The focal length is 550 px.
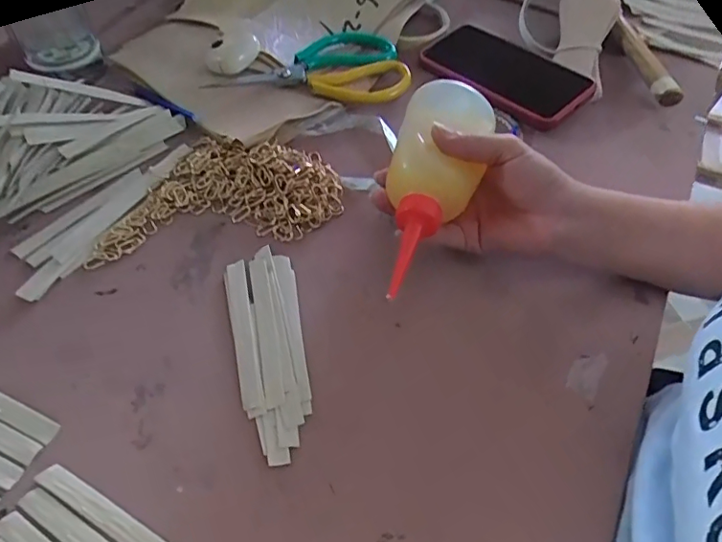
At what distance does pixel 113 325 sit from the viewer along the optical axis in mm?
376

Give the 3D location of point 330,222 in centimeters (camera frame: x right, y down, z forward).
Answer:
(-2.4, -3.9, 43.8)

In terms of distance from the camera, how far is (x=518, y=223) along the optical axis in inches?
15.24

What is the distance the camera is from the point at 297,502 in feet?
1.016

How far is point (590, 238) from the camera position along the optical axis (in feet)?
1.266

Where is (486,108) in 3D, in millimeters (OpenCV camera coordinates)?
(93, -120, 405)

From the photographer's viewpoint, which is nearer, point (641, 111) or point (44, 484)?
point (44, 484)

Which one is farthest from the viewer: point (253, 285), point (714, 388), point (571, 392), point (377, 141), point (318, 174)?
point (377, 141)

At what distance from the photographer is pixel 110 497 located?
1.024ft

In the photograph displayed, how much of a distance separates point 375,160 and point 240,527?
1.048 feet

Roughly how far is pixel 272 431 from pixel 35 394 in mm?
150

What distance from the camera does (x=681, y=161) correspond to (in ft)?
1.598

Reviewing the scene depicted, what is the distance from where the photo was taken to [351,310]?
39.2 cm

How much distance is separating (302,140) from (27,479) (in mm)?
319

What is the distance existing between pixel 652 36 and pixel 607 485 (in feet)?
1.628

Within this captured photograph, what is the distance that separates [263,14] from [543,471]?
50.7 centimetres

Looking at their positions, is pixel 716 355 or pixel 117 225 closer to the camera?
pixel 716 355

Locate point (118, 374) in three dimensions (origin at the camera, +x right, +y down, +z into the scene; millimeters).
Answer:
(-157, 67, 357)

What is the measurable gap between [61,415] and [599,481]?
1.070 feet

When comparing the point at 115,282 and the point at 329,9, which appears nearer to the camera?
the point at 115,282

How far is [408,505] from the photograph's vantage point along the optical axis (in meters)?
0.314

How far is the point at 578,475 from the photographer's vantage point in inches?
12.87

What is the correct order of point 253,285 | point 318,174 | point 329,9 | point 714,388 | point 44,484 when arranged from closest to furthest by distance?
point 714,388
point 44,484
point 253,285
point 318,174
point 329,9
